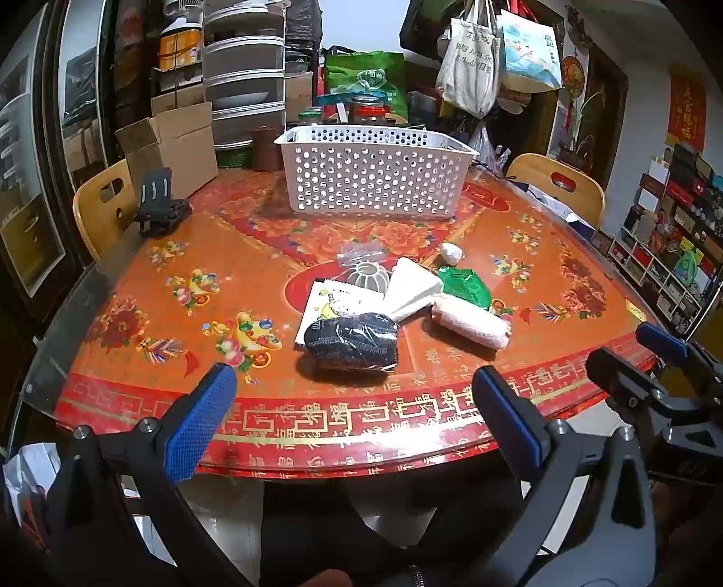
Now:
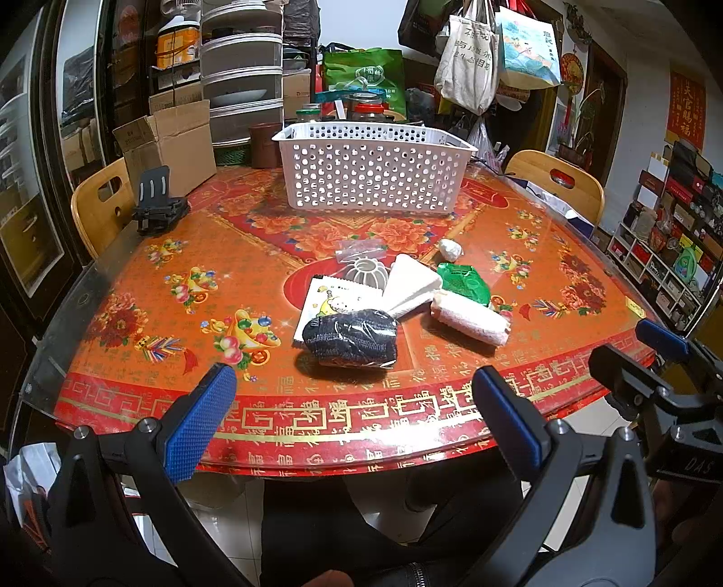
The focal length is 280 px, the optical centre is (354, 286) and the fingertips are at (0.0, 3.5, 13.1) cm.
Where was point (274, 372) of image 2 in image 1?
[276, 375]
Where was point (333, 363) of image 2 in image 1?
[334, 366]
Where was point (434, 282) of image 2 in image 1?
[435, 286]
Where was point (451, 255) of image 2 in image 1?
[452, 259]
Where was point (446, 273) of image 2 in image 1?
[447, 277]
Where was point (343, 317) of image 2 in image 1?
[344, 320]
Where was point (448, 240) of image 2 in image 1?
[449, 244]
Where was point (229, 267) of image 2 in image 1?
[230, 269]
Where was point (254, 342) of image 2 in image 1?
[255, 344]
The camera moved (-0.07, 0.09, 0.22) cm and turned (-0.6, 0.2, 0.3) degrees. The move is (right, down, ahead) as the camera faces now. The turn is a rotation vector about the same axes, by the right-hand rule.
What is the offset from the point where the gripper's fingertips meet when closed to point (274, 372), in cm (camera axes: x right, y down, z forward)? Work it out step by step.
In image 1: (276, 375)
Lens distortion: small
Corrected for the turn = (276, 375) rotated by (0.6, -0.2, -0.3) degrees = (276, 372)
Parallax in x = 276 - 274 = 2 px, too small to triangulate
Depth by eye ≈ 21.6 cm
Right of the camera ≈ -6.5 cm
Down from the camera ≈ 7.2 cm
Offset = (right, down, depth) - fingertips = (-6.5, 7.2, 21.6) - (0.0, 3.5, 13.1) = (-6.5, 3.7, 8.5) cm
Between the fingers? no
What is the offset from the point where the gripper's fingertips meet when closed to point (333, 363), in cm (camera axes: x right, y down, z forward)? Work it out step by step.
In image 1: (334, 366)
Lens distortion: small
Corrected for the turn = (334, 366) rotated by (0.6, -0.2, -0.3) degrees = (333, 363)
Parallax in x = 333 - 333 = 0 px, too small to triangulate
Depth by eye ≈ 20.3 cm
Right of the camera ≈ -1.6 cm
Down from the camera ≈ 5.8 cm
Offset = (right, down, depth) - fingertips = (-1.6, 5.8, 20.3) - (0.0, 3.5, 13.1) = (-1.6, 2.3, 7.2) cm
Between the fingers? no
